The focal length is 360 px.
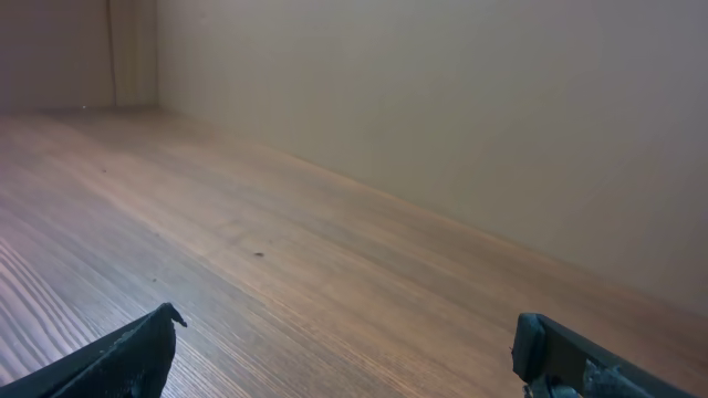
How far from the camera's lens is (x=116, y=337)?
74mm

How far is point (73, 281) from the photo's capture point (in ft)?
1.139

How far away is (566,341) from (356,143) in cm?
64.3

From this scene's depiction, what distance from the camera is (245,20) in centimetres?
76.4

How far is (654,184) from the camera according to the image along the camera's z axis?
48.1cm

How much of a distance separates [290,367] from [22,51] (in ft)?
2.802

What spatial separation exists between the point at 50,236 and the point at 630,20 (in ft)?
2.453

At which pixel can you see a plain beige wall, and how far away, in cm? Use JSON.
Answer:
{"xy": [444, 100], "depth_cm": 59.6}

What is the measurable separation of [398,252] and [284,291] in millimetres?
181

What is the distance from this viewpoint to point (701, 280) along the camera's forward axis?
0.482 m

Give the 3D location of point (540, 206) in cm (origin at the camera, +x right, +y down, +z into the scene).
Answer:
(30.0, 1.3, 56.3)

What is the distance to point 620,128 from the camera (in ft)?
1.592

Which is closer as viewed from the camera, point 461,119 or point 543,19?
point 543,19

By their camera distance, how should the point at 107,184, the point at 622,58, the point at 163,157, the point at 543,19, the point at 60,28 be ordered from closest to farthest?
the point at 622,58, the point at 543,19, the point at 107,184, the point at 163,157, the point at 60,28

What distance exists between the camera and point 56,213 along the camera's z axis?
0.441 metres

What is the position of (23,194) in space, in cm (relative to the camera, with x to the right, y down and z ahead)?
(-43.1, -0.6, 46.8)

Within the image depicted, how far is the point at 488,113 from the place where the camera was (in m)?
0.567

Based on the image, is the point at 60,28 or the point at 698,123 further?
the point at 60,28
